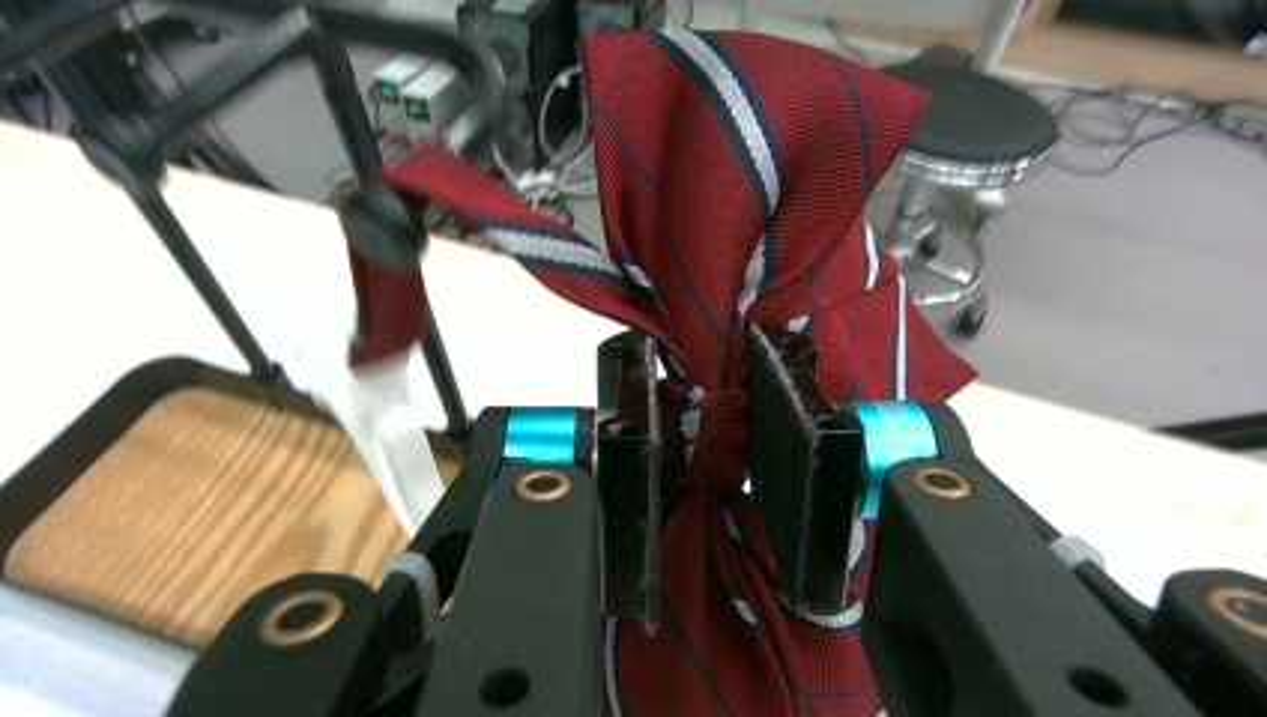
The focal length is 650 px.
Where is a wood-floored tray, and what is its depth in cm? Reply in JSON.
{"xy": [162, 506], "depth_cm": 24.8}
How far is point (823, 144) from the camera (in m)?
0.096
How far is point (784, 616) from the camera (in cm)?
9.8
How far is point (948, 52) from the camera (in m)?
1.609
